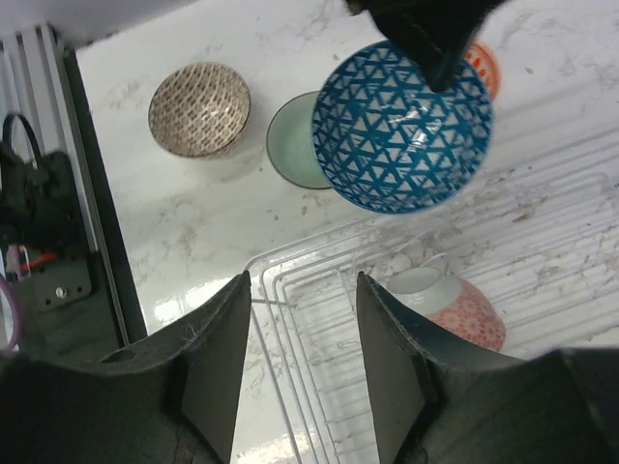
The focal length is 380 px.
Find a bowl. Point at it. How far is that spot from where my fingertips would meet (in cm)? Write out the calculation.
Where the fingertips would meet: at (302, 285), depth: about 14.9 cm
Bowl: at (398, 145), depth: about 29.3 cm
Forward = object depth - fingertip depth = 29.3 - 14.9 = 14.4 cm
Right of the fingertips: about 7.3 cm
Down from the fingertips: about -8.9 cm
Total distance = sqrt(forward^2 + right^2 + down^2) = sqrt(14.4^2 + 7.3^2 + (-8.9)^2) = 18.4 cm
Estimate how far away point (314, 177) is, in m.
0.426
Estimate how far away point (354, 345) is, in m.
0.398
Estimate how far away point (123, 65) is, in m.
0.519
